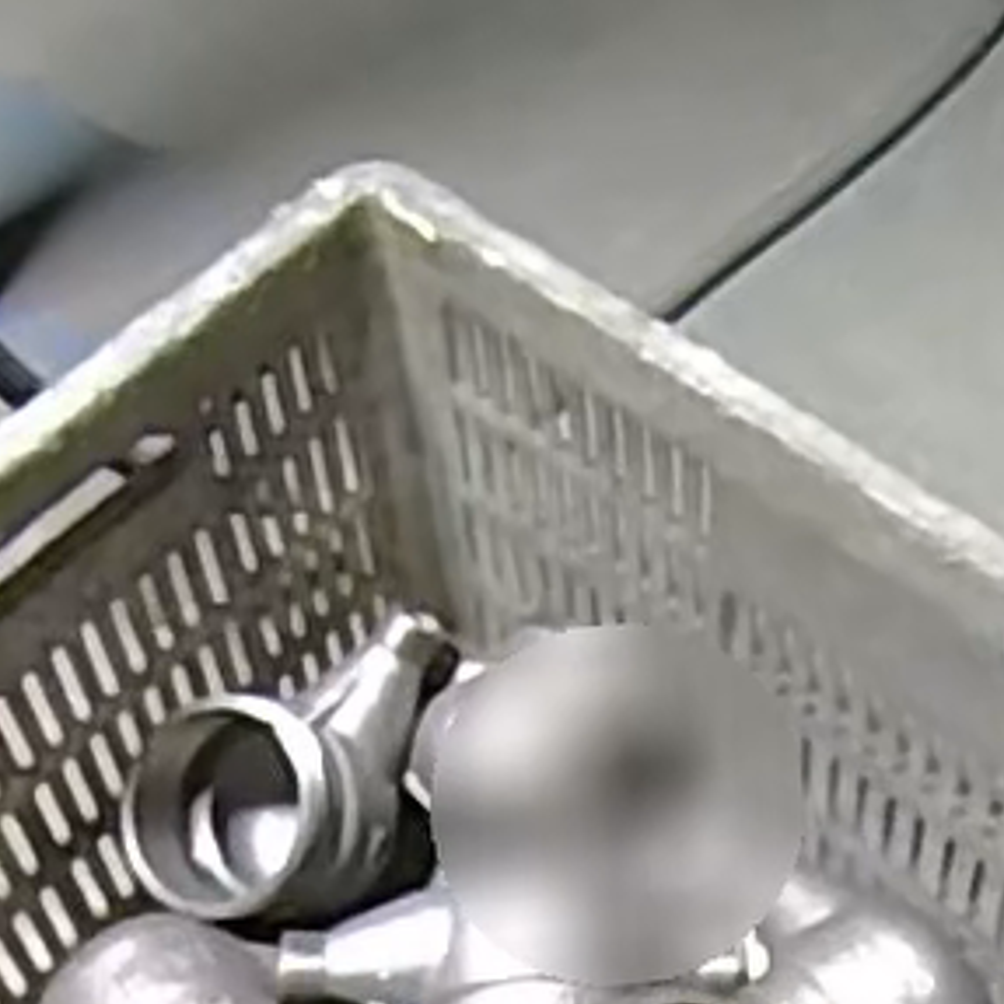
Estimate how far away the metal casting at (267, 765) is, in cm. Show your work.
Opposite edges: (119, 818), (460, 664)
Real size ≈ 13.8 cm
Size in the image = √((460 − 119)² + (818 − 664)²) = 374 px
Focal length ≈ 2180 px
Depth = focal length × real size ÷ size in the image = 2180 × 13.8 ÷ 374 = 80.4 cm
